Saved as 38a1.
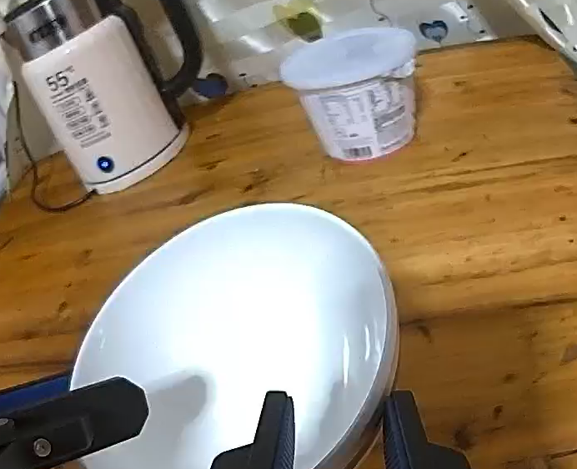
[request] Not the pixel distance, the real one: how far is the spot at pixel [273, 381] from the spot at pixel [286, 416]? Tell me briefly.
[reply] Close to 68 millimetres.
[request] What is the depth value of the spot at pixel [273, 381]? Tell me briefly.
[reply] Estimated at 171 millimetres.
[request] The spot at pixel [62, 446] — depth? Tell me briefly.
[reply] Looks like 121 millimetres.
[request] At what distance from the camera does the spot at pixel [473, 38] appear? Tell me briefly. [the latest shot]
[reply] Looks like 617 millimetres.
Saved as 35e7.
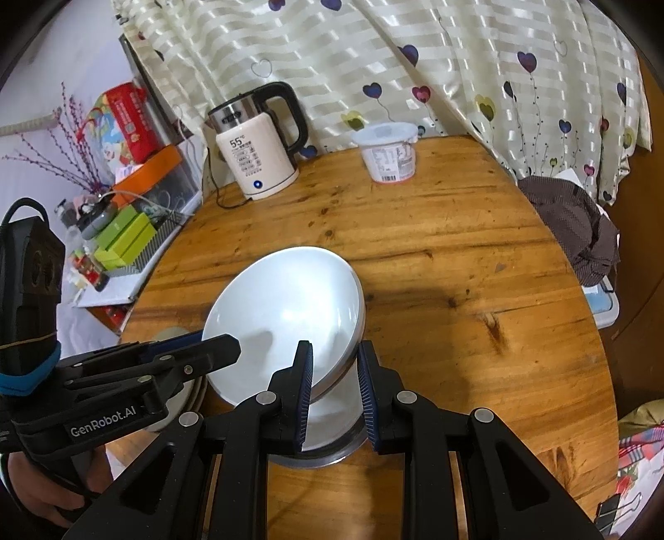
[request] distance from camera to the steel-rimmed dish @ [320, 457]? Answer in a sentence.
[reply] The camera is 147 millimetres from the steel-rimmed dish @ [320, 457].
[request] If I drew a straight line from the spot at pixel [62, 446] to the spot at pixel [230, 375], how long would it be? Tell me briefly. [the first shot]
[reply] ~69 millimetres
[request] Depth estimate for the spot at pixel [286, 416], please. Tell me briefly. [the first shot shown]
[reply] About 105 millimetres from the camera.
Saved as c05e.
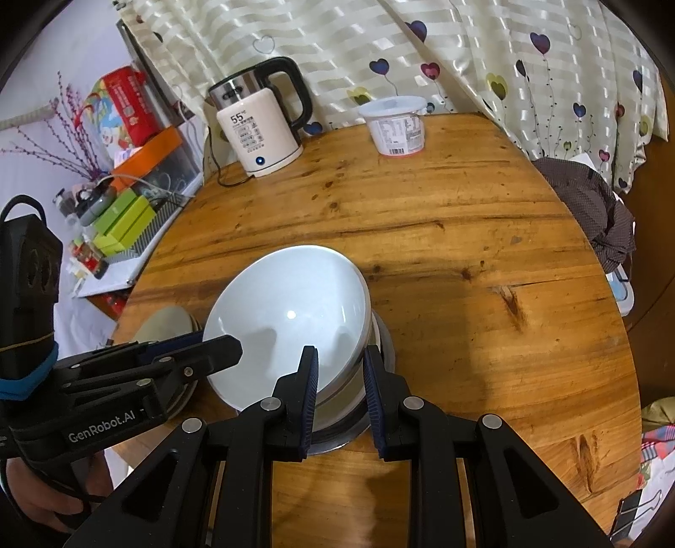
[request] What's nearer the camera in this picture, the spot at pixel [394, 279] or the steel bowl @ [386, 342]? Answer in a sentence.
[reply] The nearer one is the steel bowl @ [386, 342].
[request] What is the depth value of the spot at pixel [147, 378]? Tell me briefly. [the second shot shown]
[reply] Close to 79 millimetres.
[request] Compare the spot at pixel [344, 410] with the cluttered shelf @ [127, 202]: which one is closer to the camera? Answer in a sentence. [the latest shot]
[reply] The nearer one is the spot at pixel [344, 410].
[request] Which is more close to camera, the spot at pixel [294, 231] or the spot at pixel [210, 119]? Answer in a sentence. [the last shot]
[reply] That's the spot at pixel [294, 231].
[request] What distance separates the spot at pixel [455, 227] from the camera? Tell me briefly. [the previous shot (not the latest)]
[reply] Somewhere near 306 millimetres.
